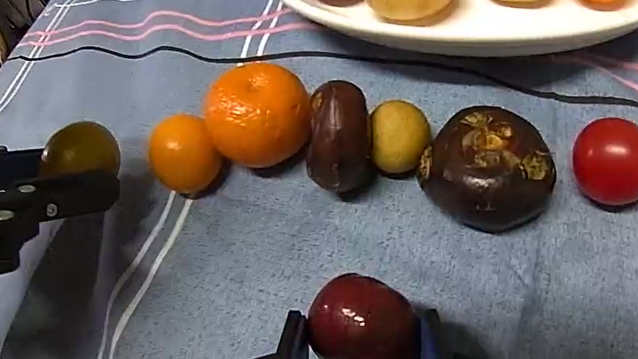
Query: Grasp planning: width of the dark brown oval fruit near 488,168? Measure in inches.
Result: ~1.7 inches.
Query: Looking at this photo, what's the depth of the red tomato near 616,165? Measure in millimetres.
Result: ~126 millimetres.
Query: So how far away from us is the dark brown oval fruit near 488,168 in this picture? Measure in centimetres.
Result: ~13.9 centimetres.
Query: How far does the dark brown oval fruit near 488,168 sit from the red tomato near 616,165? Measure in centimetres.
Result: ~4.3 centimetres.
